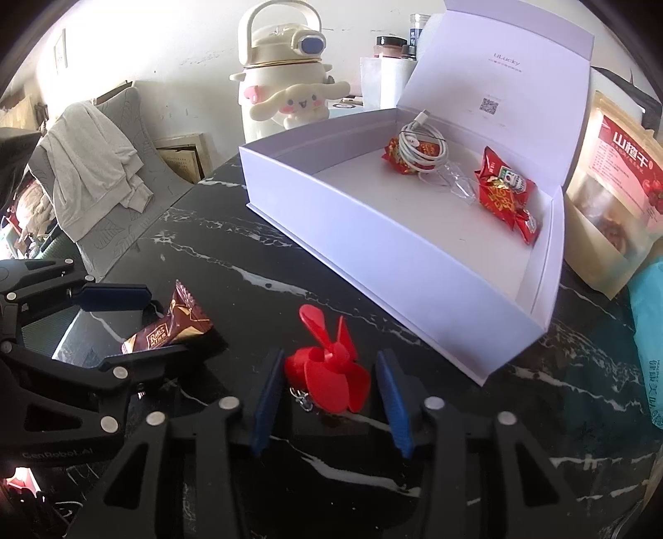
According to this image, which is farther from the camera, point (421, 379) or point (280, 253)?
point (280, 253)

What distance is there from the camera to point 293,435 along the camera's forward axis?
0.338 feet

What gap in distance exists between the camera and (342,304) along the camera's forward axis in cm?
14.7

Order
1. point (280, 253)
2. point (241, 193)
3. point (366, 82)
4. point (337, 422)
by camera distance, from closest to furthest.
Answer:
point (337, 422)
point (280, 253)
point (241, 193)
point (366, 82)

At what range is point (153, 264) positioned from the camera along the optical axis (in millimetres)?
170

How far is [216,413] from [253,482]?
5.2 cm

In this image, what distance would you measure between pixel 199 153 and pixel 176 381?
836 mm

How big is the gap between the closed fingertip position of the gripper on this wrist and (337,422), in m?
0.03

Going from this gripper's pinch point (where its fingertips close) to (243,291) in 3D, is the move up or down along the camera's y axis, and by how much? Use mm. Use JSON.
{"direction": "up", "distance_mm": 34}

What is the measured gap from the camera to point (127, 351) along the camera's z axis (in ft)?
0.38

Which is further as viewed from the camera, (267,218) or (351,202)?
(267,218)

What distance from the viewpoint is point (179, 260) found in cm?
17.1

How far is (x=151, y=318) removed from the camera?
140 mm

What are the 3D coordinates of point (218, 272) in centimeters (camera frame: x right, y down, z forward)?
(-7.6, -1.0, 16.3)

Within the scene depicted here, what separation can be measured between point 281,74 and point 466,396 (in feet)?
0.92

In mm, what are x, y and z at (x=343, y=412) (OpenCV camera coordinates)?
(7, 59, 110)

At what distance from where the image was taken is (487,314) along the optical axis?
0.09 metres

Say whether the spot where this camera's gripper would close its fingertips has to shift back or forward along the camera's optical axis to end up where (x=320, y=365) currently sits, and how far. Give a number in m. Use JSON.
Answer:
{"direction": "back", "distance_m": 0.031}

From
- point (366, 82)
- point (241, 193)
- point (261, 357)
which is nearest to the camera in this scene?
point (261, 357)

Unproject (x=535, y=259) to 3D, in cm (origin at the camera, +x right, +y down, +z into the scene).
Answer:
(15.8, -2.1, 14.8)

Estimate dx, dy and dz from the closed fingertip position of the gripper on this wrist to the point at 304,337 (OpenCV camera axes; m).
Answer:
(-0.015, -0.009, 0.005)

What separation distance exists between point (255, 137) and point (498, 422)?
28.8 cm

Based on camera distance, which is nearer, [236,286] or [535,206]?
[236,286]

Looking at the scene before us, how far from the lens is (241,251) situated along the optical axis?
0.573ft

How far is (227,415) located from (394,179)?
23.9cm

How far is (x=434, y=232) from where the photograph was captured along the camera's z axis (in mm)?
183

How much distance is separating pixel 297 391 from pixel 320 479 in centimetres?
4.5
